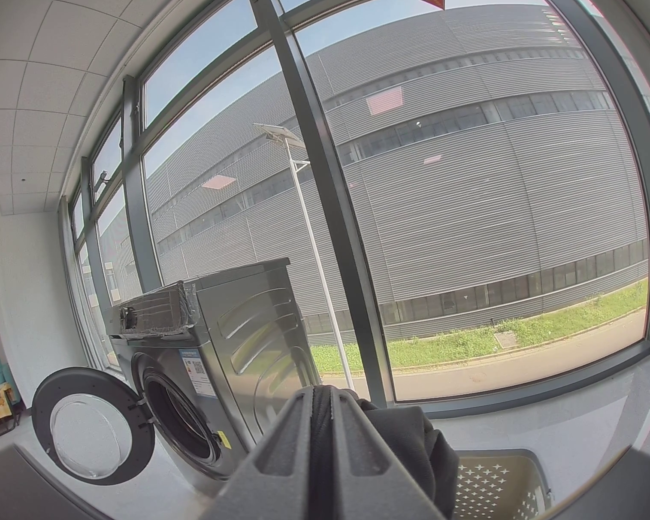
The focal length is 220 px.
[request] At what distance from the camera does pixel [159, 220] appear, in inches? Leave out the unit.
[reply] 54.9
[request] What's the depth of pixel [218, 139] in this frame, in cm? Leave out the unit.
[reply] 110.6
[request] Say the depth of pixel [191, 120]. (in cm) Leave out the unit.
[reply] 117.9
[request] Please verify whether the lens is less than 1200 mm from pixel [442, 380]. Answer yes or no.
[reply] yes
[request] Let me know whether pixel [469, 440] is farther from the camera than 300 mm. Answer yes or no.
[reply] yes
